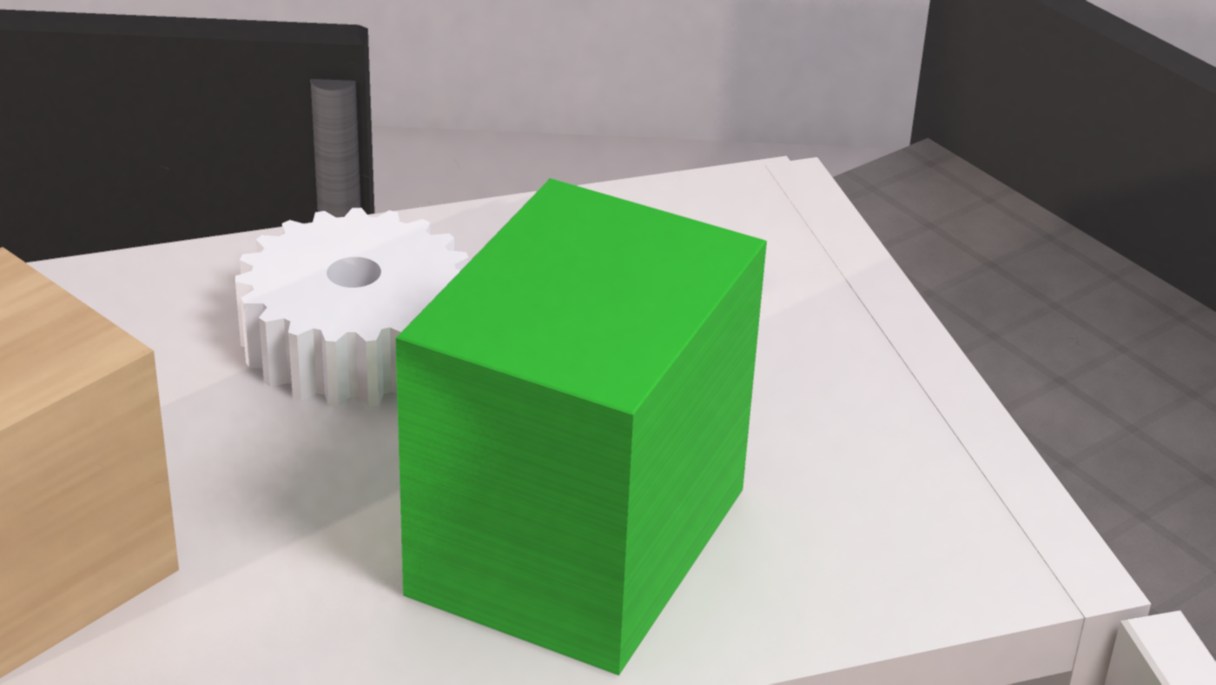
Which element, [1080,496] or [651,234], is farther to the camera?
[1080,496]

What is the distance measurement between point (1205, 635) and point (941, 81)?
0.373m

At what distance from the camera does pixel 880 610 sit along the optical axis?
0.443m

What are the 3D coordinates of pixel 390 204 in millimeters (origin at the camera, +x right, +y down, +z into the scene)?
(-278, -176, 2699)

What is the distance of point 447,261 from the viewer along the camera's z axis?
50.8cm

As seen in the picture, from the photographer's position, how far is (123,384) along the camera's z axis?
0.409 metres

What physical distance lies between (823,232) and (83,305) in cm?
21.2

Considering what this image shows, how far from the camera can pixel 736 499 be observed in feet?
1.543

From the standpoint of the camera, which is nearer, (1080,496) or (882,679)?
(882,679)

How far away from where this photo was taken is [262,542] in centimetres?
45.3

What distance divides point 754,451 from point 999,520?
0.057m

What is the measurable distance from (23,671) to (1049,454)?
570mm

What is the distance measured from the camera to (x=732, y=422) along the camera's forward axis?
448 millimetres

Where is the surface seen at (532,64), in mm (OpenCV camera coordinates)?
(-101, -367, 2793)

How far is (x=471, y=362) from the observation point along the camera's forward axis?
1.299ft

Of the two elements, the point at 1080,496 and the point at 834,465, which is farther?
the point at 1080,496

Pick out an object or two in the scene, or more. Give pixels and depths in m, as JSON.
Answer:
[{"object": "gear", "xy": [339, 301], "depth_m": 0.493}]

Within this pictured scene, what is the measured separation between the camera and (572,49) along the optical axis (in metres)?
2.778
